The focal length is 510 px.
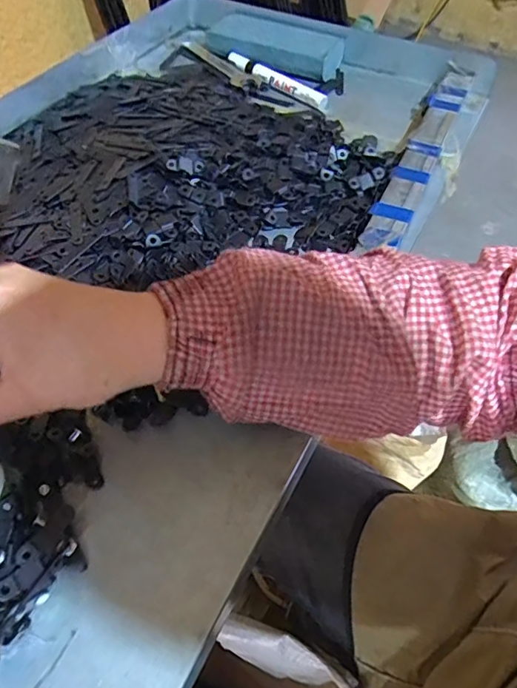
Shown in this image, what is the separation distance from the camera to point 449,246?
1678 mm

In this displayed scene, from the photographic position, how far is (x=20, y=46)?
1271 mm

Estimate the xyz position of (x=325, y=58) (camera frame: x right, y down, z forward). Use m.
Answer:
(0.075, -0.321, 0.569)

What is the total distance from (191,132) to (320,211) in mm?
168

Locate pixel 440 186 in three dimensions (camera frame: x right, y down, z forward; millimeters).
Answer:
(168, -145, 468)

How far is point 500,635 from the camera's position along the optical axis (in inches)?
14.95

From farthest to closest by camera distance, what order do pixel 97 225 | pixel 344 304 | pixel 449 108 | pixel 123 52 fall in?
pixel 123 52, pixel 449 108, pixel 97 225, pixel 344 304

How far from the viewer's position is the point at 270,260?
29.9 centimetres

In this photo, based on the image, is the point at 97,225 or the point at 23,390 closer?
the point at 23,390

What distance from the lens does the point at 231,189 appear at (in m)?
0.433

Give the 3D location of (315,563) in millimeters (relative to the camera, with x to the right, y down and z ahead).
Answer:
(53, 206, 477)

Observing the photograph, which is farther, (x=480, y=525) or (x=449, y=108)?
(x=449, y=108)

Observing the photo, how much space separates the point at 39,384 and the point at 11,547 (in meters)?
0.092

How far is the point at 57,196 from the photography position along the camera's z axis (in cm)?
43.6

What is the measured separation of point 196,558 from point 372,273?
7.33 inches

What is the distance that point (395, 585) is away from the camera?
1.436 feet

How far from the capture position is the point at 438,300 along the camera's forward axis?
0.292 m

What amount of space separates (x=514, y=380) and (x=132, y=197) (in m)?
0.315

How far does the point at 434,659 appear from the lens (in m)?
0.415

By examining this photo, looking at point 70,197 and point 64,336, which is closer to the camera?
point 64,336

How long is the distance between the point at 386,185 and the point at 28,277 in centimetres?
31.4

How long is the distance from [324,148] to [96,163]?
210mm

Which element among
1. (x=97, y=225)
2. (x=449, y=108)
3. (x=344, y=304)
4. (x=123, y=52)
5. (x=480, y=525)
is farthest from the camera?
(x=123, y=52)
